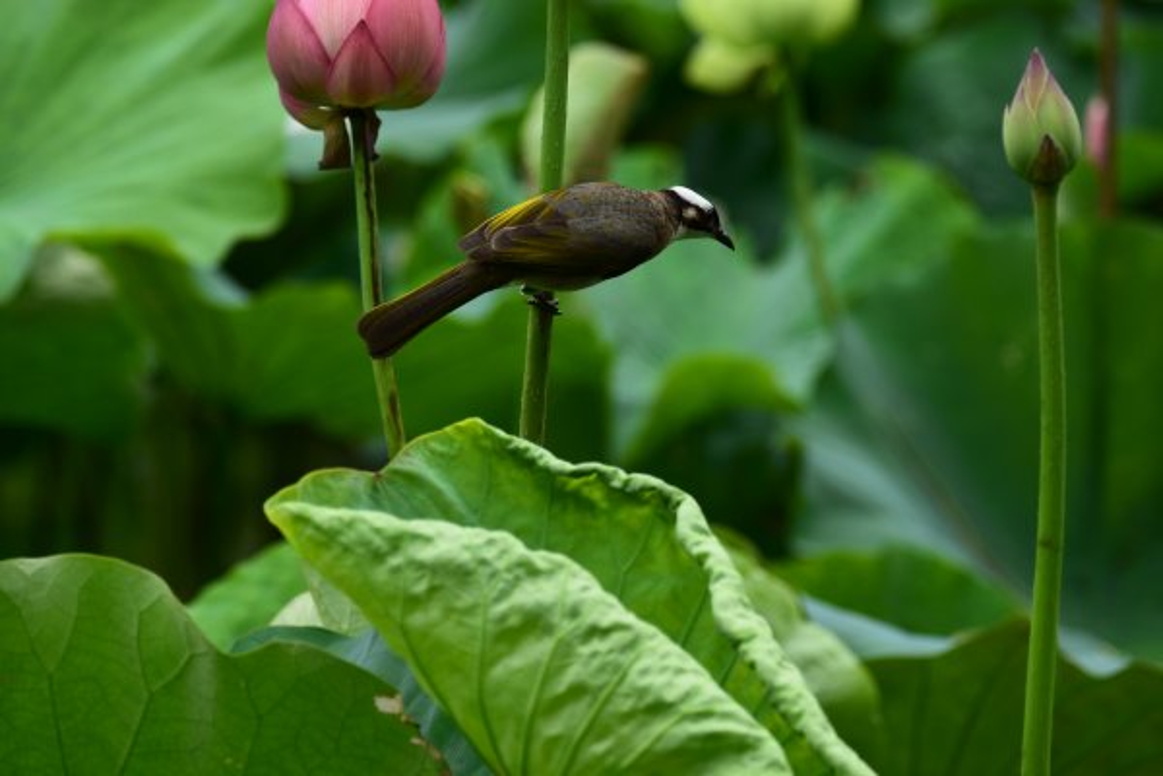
The distance between the camera and the green lotus bud at (1041, 127) comes out to 1.4 meters.
The distance between the camera and the spot at pixel (128, 614) comes out to 1.5 meters.
The distance between the camera and the bird at (549, 251) comes out to 1.5 meters.
The distance between the camera and the spot at pixel (683, 208) comes out to 1.6 meters.
The distance between the camera and the spot at pixel (53, 627) comes out to 1.5 meters.
The distance between the camera and the spot at pixel (303, 59) comes out to 1.5 meters.
